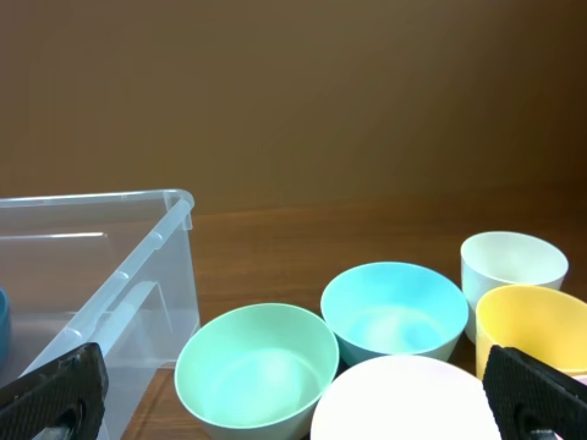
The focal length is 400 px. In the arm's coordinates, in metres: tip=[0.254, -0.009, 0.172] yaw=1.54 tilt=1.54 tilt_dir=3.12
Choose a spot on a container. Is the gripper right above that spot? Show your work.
Container: pixel (151, 264)
Spot straight below the gripper: below the picture
Error right in the picture: about -0.113 m
Error up in the picture: about 0.157 m
Picture right, in the arm's axes = (cos(yaw), sin(yaw)) = (cos(1.54), sin(1.54)) = (0.031, 1.000)
Picture up, in the arm's axes = (-sin(yaw), cos(yaw)) = (-1.000, 0.031)
Move = error right * picture right + error up * picture up = -0.113 * (0.031, 1.000) + 0.157 * (-1.000, 0.031) = (-0.161, -0.108) m
New position = tip + move = (0.254, -0.009) + (-0.161, -0.108) = (0.093, -0.117) m
Length of the move = sqrt((-0.161)^2 + (-0.108)^2) = 0.194 m
Lined up (within 0.02 m)? 0.194 >= 0.02, so no
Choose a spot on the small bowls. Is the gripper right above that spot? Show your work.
Small bowls: pixel (310, 411)
Spot straight below the gripper: below the picture
Error right in the picture: about -0.010 m
Error up in the picture: about 0.099 m
Picture right, in the arm's axes = (cos(yaw), sin(yaw)) = (cos(1.54), sin(1.54)) = (0.031, 1.000)
Picture up, in the arm's axes = (-sin(yaw), cos(yaw)) = (-1.000, 0.031)
Move = error right * picture right + error up * picture up = -0.010 * (0.031, 1.000) + 0.099 * (-1.000, 0.031) = (-0.099, -0.007) m
New position = tip + move = (0.254, -0.009) + (-0.099, -0.007) = (0.155, -0.016) m
Length of the move = sqrt((-0.099)^2 + (-0.007)^2) = 0.099 m
Lined up (within 0.02 m)? 0.099 >= 0.02, so no
